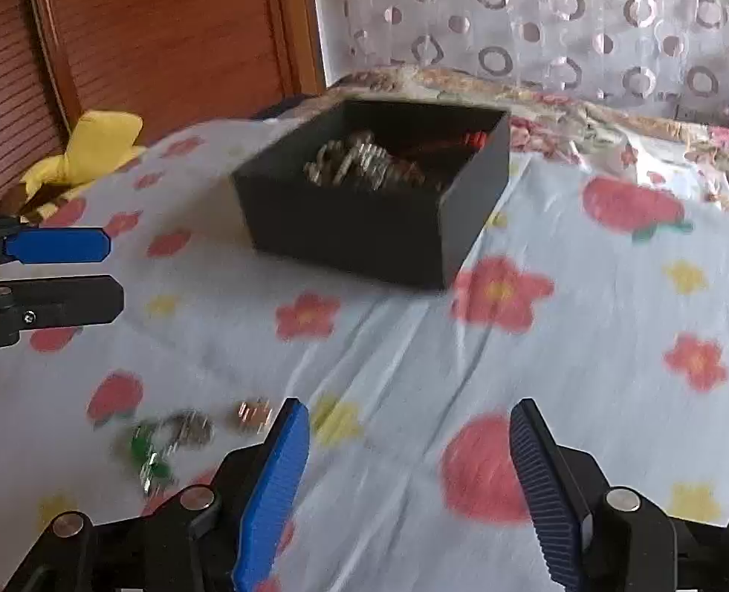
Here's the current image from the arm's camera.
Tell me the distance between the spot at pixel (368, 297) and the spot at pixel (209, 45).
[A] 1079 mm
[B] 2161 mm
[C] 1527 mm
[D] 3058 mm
A
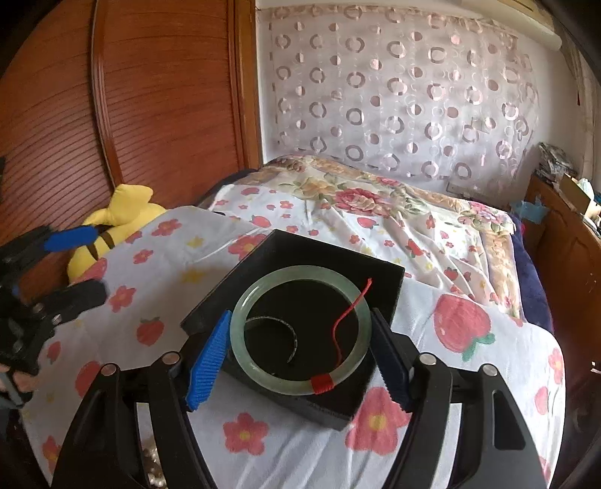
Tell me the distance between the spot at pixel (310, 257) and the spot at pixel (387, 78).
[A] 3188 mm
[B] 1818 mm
B
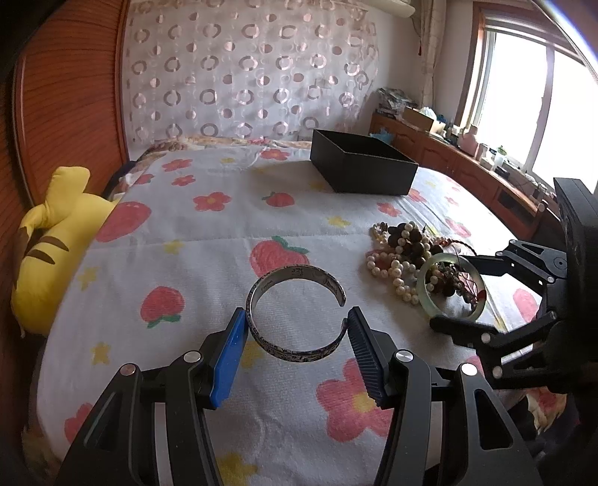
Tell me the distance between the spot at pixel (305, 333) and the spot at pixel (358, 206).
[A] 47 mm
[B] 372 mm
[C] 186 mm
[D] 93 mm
C
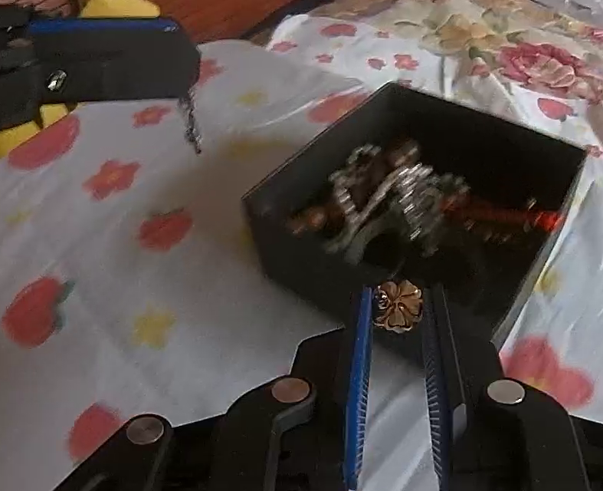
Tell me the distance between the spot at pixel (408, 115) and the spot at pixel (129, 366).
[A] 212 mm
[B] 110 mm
A
